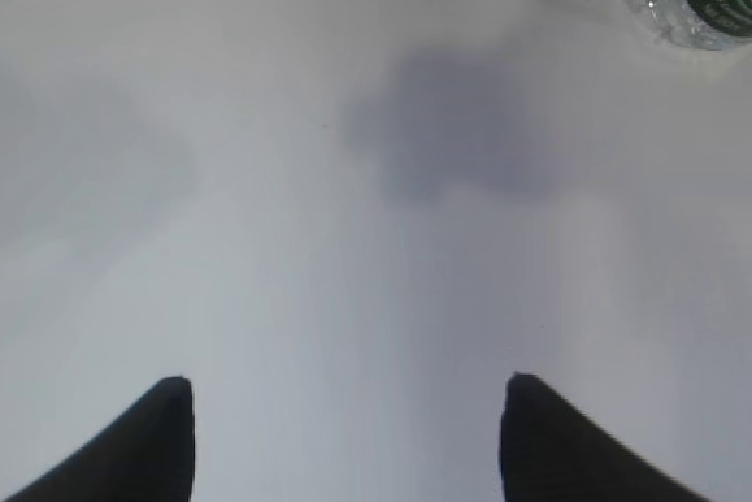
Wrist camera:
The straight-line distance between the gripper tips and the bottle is 9.2 inches.
